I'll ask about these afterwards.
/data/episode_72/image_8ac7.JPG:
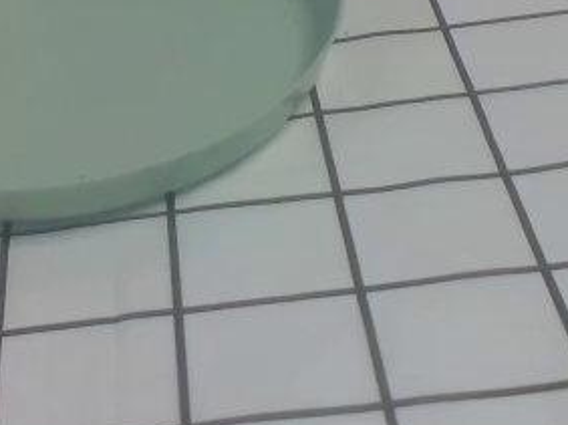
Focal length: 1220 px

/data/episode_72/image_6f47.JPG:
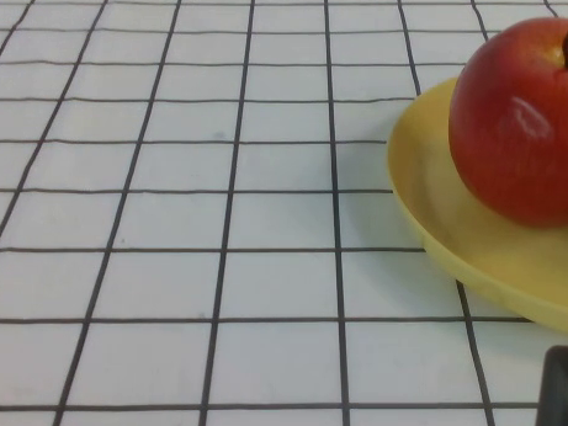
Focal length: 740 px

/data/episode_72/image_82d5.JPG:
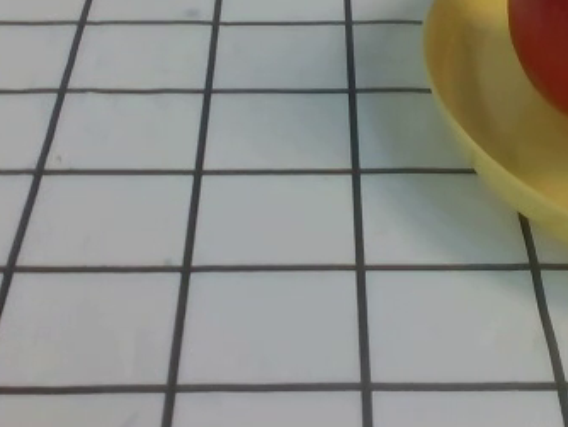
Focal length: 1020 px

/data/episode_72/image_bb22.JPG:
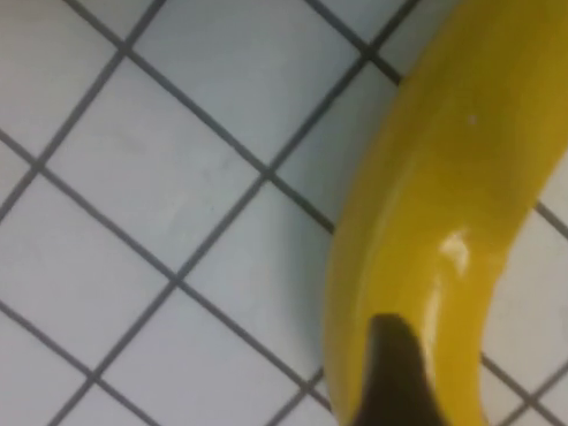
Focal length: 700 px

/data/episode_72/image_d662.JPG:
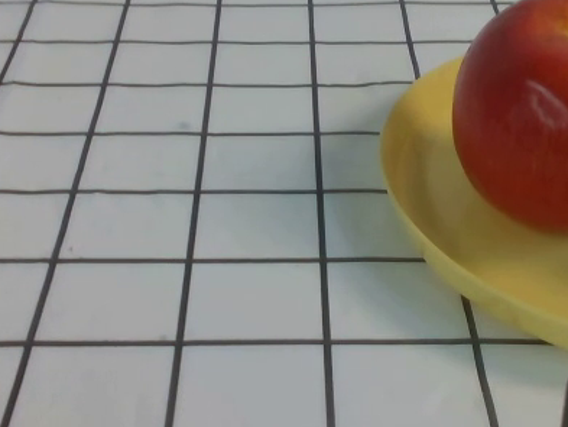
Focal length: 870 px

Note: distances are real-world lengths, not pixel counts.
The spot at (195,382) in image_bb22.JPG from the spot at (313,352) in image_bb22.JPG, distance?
The straight-line distance between the spot at (195,382) in image_bb22.JPG and the spot at (313,352) in image_bb22.JPG is 3.8 centimetres.

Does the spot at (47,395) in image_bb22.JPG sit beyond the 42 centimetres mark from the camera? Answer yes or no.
No.

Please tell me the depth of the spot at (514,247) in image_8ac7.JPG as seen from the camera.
The spot at (514,247) in image_8ac7.JPG sits 34.6 centimetres from the camera.

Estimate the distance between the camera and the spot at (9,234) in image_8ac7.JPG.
Relative to the camera, the spot at (9,234) in image_8ac7.JPG sits at a depth of 36.0 centimetres.

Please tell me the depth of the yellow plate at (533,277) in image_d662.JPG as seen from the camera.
In camera coordinates, the yellow plate at (533,277) in image_d662.JPG has a depth of 29.8 centimetres.

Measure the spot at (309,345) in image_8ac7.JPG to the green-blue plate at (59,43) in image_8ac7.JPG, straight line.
Measured in 3D, the distance from the spot at (309,345) in image_8ac7.JPG to the green-blue plate at (59,43) in image_8ac7.JPG is 16.7 centimetres.

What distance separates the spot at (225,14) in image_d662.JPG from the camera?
Measured from the camera, the spot at (225,14) in image_d662.JPG is 46.0 centimetres away.

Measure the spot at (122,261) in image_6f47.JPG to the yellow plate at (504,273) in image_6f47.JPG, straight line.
A straight line from the spot at (122,261) in image_6f47.JPG to the yellow plate at (504,273) in image_6f47.JPG would be 15.5 centimetres long.

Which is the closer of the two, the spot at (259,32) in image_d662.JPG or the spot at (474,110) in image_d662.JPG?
Between the spot at (259,32) in image_d662.JPG and the spot at (474,110) in image_d662.JPG, the one more in the foreground is the spot at (474,110) in image_d662.JPG.

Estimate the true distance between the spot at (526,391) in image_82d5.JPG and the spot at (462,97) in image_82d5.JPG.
The straight-line distance between the spot at (526,391) in image_82d5.JPG and the spot at (462,97) in image_82d5.JPG is 10.8 centimetres.

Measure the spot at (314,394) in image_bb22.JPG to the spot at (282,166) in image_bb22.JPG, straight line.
Measured point to point, the spot at (314,394) in image_bb22.JPG and the spot at (282,166) in image_bb22.JPG are 7.3 centimetres apart.

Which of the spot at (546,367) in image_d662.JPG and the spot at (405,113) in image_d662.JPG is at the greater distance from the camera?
Between the spot at (546,367) in image_d662.JPG and the spot at (405,113) in image_d662.JPG, the object deeper in the scene is the spot at (405,113) in image_d662.JPG.

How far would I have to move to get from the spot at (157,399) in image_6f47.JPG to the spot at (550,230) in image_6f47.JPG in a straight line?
Going straight from the spot at (157,399) in image_6f47.JPG to the spot at (550,230) in image_6f47.JPG covers 17.4 centimetres.

